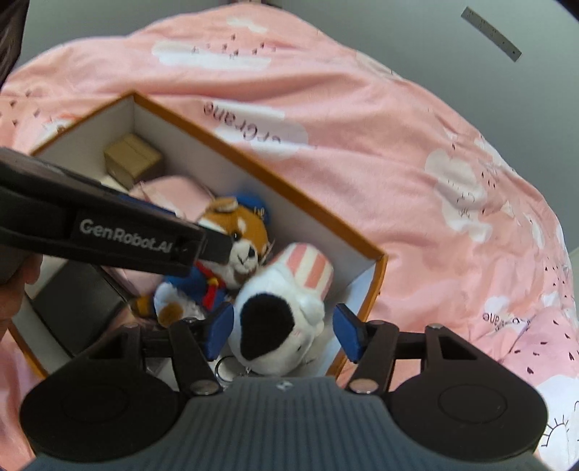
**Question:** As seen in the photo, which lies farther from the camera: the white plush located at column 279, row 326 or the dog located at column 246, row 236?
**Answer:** dog

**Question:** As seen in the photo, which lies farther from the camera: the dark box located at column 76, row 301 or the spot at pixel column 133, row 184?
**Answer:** spot at pixel column 133, row 184

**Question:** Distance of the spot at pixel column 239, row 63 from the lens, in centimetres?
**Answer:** 35.8

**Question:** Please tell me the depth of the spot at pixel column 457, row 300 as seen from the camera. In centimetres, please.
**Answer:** 33.6

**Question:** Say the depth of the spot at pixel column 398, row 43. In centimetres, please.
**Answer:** 120.1

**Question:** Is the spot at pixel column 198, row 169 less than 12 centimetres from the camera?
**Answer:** no

